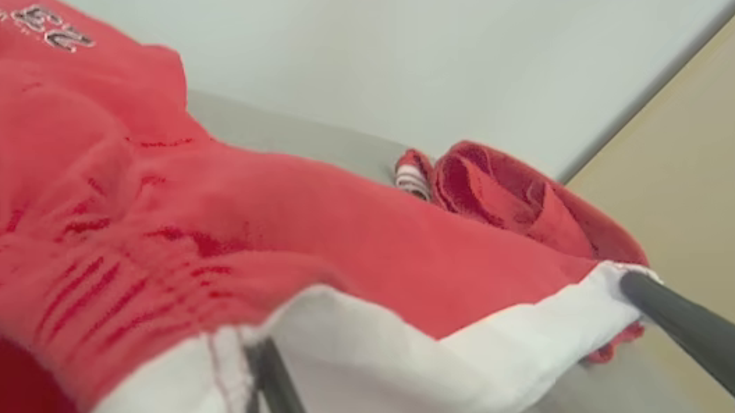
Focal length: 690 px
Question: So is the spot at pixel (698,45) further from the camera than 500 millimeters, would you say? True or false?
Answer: true

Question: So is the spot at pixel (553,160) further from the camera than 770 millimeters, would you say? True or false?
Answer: true

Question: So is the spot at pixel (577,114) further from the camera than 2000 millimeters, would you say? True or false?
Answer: false

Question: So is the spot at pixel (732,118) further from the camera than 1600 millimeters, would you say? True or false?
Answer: false

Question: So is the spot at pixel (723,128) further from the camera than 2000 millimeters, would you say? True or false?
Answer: false

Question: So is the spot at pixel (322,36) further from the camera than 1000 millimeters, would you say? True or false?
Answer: false

